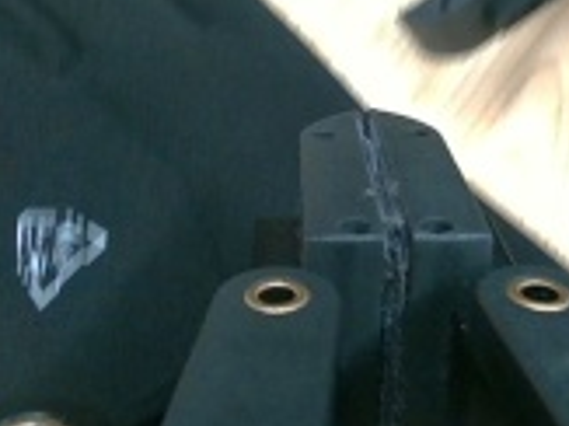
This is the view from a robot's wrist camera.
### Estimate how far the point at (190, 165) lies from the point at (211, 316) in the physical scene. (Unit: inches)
I'd say 3.9 inches.

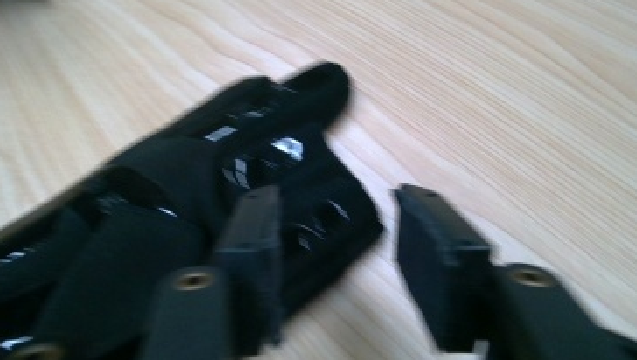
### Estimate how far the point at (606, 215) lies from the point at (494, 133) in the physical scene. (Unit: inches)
I'd say 2.0 inches.

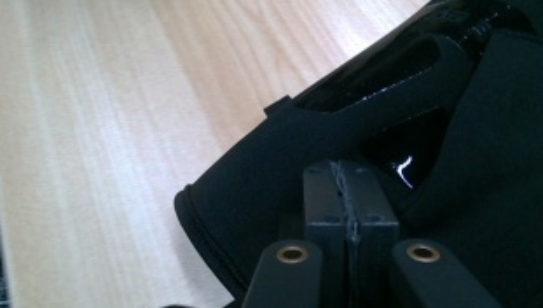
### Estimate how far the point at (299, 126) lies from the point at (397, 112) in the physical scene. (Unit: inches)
I'd say 1.1 inches.

